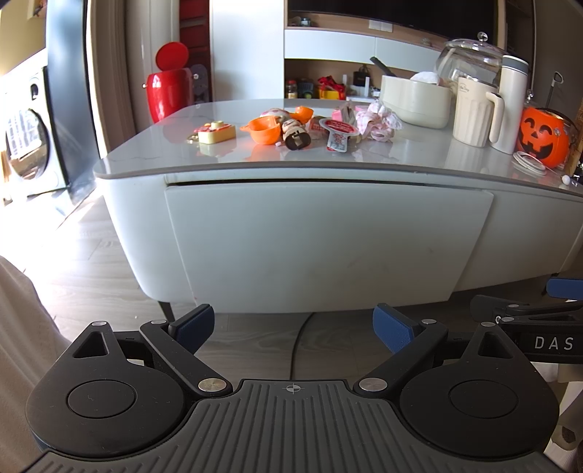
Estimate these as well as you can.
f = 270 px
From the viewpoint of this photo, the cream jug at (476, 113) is 15.4 inches away.
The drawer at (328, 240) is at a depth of 13.7 inches.
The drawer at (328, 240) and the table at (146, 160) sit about 10.4 inches from each other.
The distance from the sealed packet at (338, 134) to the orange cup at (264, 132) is 3.9 inches.
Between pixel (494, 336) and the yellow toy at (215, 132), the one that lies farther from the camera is the yellow toy at (215, 132).
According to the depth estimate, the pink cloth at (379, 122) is 14.1 inches from the camera.
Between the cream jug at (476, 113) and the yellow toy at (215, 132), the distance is 18.5 inches.
